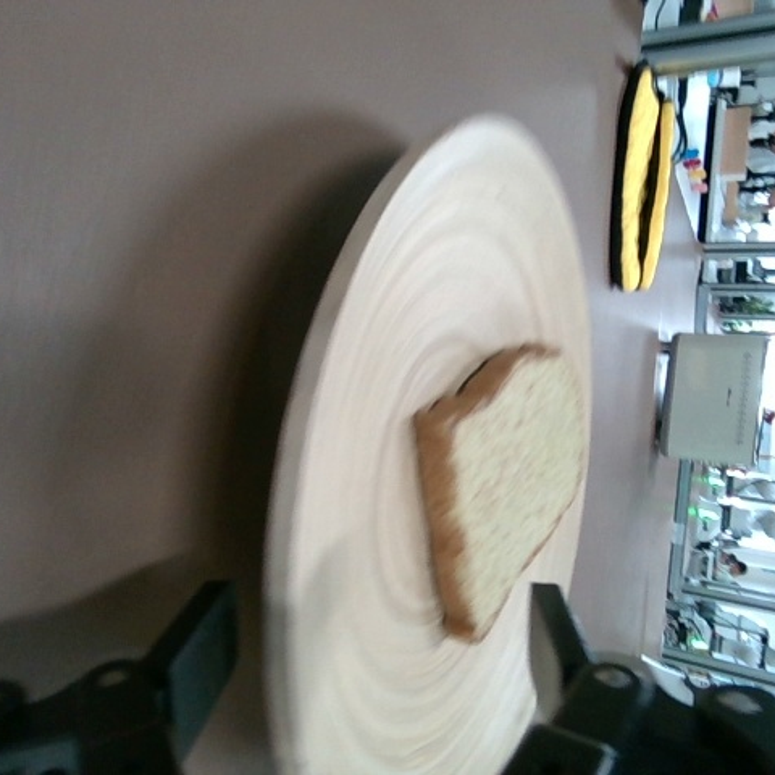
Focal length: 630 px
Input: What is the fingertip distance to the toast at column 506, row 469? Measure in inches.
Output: My estimate: 6 inches.
